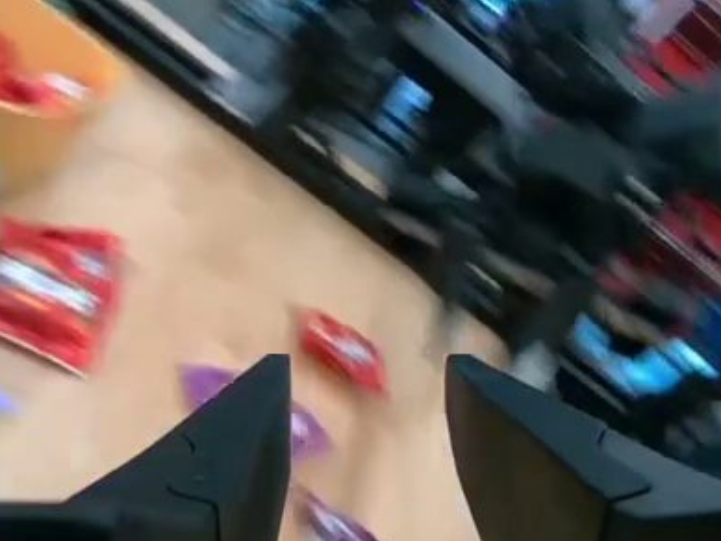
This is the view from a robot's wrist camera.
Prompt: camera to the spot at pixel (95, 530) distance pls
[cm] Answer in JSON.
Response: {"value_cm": 3.5}

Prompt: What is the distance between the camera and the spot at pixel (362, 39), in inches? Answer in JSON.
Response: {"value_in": 23.2}

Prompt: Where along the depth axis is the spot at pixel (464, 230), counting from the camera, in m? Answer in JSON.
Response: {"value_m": 0.354}

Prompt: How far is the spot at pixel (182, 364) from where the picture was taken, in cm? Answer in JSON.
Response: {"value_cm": 37.4}

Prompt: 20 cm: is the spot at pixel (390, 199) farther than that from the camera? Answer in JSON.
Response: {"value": true}

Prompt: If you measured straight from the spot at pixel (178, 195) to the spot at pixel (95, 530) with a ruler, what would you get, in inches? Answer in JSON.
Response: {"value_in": 19.5}

